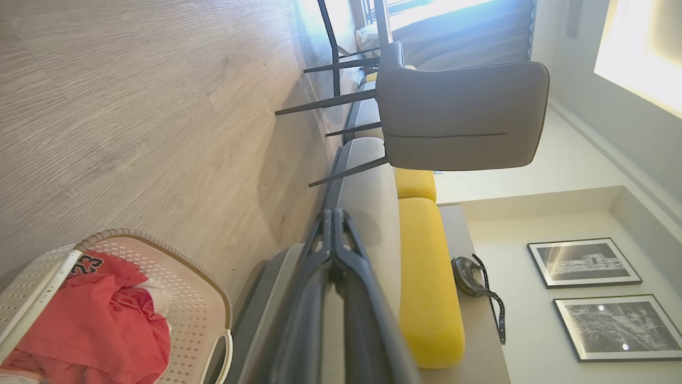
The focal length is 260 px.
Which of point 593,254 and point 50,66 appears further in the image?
point 593,254

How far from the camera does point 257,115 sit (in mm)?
892

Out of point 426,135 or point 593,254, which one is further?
point 593,254

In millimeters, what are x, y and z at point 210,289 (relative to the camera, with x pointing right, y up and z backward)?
(-227, -189, -454)

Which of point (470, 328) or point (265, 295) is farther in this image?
point (470, 328)

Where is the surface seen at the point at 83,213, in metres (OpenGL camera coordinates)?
(-0.396, -0.048, -0.390)

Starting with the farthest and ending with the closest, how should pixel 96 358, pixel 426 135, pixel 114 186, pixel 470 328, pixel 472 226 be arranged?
pixel 472 226
pixel 470 328
pixel 426 135
pixel 114 186
pixel 96 358

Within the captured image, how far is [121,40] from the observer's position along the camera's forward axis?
0.479 m

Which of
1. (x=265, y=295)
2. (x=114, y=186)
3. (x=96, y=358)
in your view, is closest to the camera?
(x=96, y=358)

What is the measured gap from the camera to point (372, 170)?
144.5cm

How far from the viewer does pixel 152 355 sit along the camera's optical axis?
0.395 m

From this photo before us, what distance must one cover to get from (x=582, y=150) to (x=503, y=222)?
107.7 centimetres

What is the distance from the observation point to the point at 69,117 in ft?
1.270

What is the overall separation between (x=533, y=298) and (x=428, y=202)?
1071mm

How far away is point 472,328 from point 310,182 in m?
1.434

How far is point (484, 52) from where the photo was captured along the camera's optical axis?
3082mm

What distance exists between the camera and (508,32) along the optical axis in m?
2.957

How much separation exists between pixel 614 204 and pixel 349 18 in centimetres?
300.6

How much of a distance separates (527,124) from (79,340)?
1.149 metres

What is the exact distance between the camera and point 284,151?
1047mm

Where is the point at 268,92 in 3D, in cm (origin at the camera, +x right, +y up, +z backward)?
(-26.8, 34.3, -98.9)

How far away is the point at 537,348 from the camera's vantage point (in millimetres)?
1681

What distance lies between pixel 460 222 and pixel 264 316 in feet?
6.604
